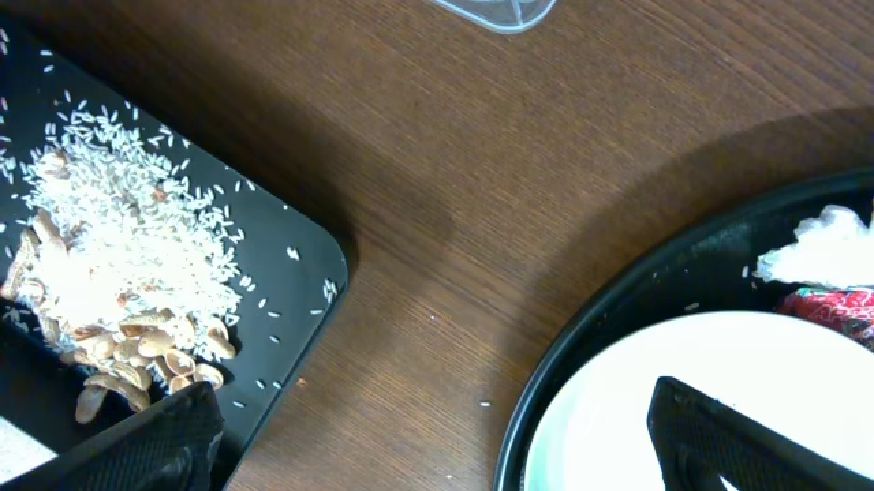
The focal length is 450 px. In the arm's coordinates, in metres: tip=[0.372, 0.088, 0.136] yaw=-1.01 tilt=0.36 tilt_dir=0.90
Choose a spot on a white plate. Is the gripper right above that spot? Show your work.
White plate: at (772, 363)
Spot straight below the gripper: (469, 278)
Gap right in the image ≈ 0.150 m
Gap up in the image ≈ -0.036 m
Image right, in the arm's axes = (cos(yaw), sin(yaw)) = (cos(-1.01), sin(-1.01)) = (0.532, -0.847)
Image up, in the arm's axes = (-sin(yaw), cos(yaw)) = (0.847, 0.532)
Move = gap right × image right + gap up × image up = 0.150 × (0.532, -0.847) + (-0.036) × (0.847, 0.532) = (0.049, -0.146) m
Goal = tip + move = (0.372, 0.088) + (0.049, -0.146) = (0.421, -0.058) m
Length of the move = √(0.049² + (-0.146)²) = 0.154 m
Lined up (within 0.02 m)? 0.154 ≥ 0.02, so no
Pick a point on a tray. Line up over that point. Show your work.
Tray: at (47, 86)
Spot straight below the gripper: (469, 278)
Gap right in the image ≈ -0.235 m
Gap up in the image ≈ 0.103 m
Image right, in the arm's axes = (cos(yaw), sin(yaw)) = (cos(-1.01), sin(-1.01)) = (0.532, -0.847)
Image up, in the arm's axes = (-sin(yaw), cos(yaw)) = (0.847, 0.532)
Move = gap right × image right + gap up × image up = -0.235 × (0.532, -0.847) + 0.103 × (0.847, 0.532) = (-0.038, 0.254) m
Goal = tip + move = (0.372, 0.088) + (-0.038, 0.254) = (0.334, 0.342) m
Length of the move = √((-0.038)² + 0.254²) = 0.257 m
Already lined up (within 0.02 m)? 0.257 ≥ 0.02, so no
